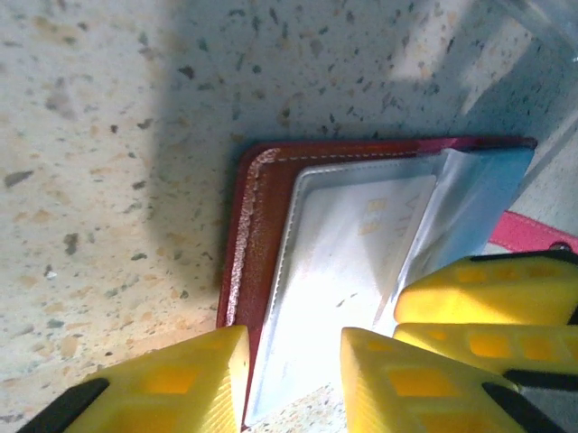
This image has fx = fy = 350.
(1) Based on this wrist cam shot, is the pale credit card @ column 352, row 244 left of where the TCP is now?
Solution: No.
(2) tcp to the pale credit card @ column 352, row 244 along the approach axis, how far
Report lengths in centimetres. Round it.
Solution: About 2 cm along the axis.
